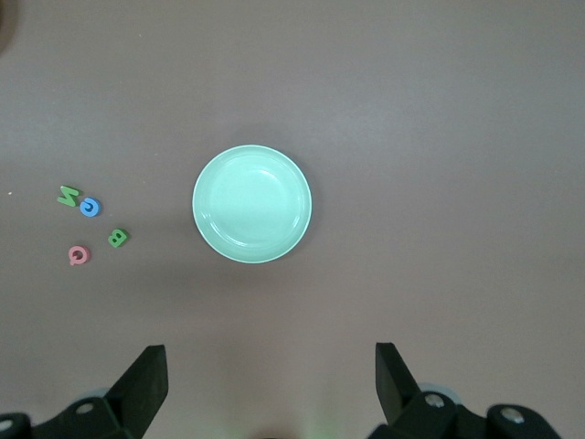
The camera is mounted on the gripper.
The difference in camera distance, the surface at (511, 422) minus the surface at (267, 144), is -51 cm.
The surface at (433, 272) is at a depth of 63 cm.
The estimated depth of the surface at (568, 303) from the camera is 65 cm.
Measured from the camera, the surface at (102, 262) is 63 cm away.
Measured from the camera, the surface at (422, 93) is 59 cm away.
